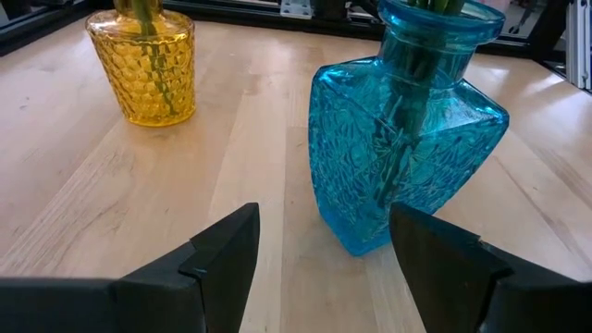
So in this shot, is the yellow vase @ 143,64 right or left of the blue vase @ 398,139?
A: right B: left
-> B
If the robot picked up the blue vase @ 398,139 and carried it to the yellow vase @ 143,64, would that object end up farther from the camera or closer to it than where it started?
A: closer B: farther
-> B
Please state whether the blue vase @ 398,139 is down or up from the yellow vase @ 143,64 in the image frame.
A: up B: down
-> B
